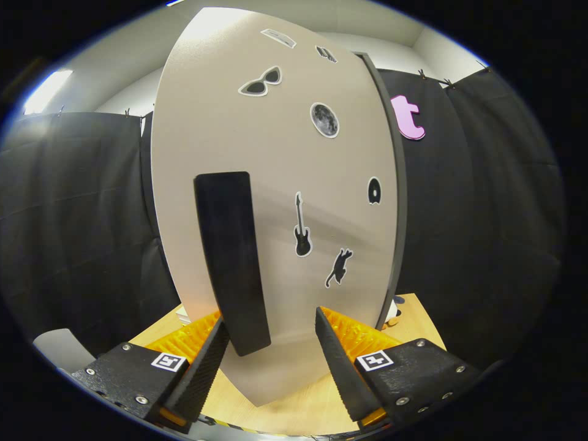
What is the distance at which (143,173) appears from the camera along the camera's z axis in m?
0.898

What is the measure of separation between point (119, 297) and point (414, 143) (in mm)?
1730

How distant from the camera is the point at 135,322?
2.518 ft

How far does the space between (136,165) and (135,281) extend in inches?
30.86

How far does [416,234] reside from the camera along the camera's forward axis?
749mm

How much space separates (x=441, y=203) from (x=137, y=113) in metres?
1.883

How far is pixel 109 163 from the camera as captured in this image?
68.7 cm

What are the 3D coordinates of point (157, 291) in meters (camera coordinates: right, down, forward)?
(-0.826, 0.498, 0.942)

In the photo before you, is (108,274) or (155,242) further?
(155,242)

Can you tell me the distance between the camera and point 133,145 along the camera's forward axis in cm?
81.9

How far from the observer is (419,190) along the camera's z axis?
717mm

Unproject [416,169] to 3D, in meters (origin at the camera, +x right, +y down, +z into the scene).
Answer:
(0.519, -0.245, 0.704)

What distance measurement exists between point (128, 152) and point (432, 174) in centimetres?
155.1

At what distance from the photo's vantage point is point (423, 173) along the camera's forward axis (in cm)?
69.8

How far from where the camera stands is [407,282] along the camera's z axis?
791 millimetres

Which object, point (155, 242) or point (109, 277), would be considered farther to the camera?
point (155, 242)

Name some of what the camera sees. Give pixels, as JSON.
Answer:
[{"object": "light wooden table", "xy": [298, 404]}, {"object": "shoe cabinet door", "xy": [274, 159]}, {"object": "black vertical handle", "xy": [231, 257]}]
